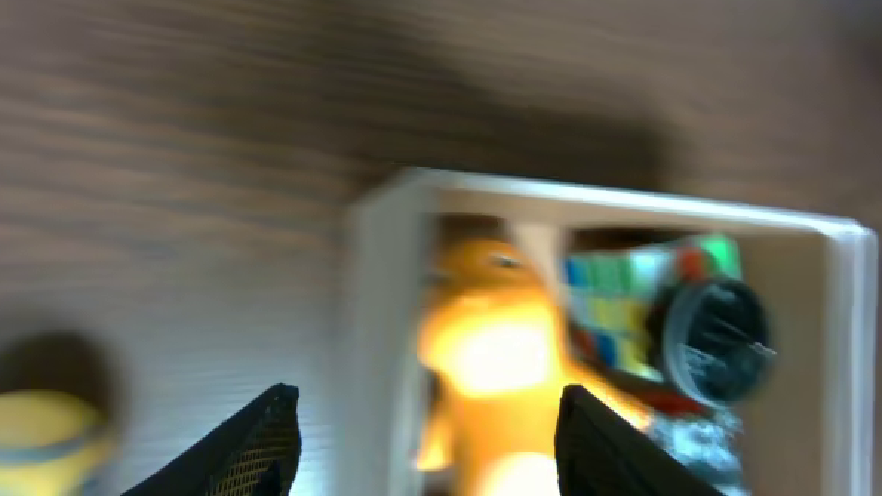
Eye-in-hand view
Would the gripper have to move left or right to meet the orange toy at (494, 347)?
right
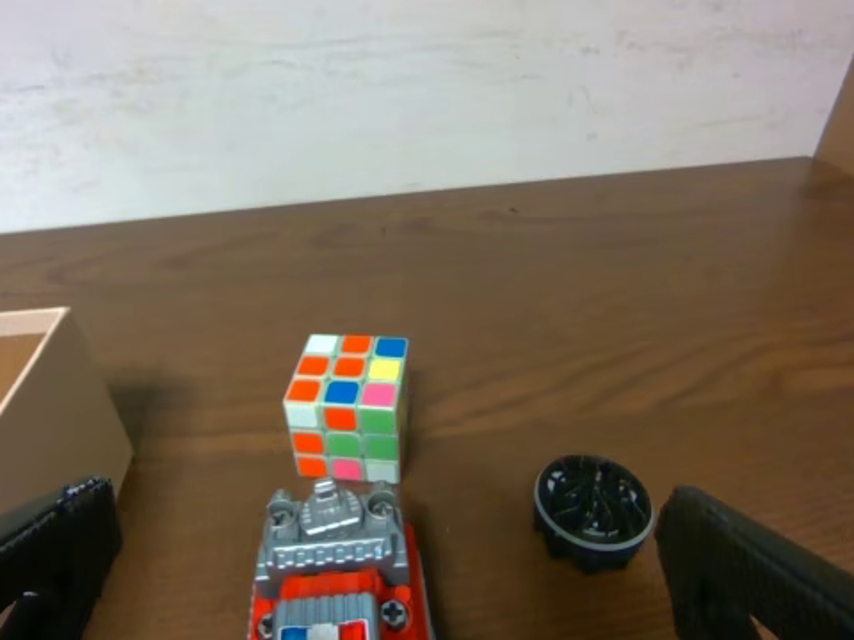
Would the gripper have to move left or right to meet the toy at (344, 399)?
left
